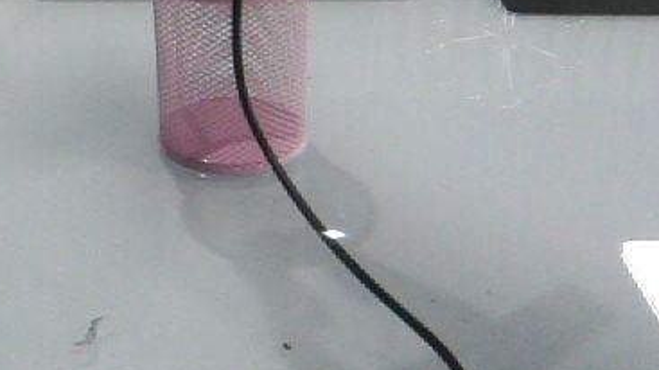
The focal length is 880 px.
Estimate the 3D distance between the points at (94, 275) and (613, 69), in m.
0.36
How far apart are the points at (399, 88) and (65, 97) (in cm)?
20.4
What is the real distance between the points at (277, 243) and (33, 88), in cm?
21.9
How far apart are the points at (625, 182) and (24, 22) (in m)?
0.42
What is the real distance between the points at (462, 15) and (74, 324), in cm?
40.3
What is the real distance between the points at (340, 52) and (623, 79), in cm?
17.8
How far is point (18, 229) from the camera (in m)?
0.41
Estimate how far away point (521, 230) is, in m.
0.40
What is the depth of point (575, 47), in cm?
60.3
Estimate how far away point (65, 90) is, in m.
0.54
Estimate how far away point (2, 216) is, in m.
0.42
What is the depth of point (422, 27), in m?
0.63
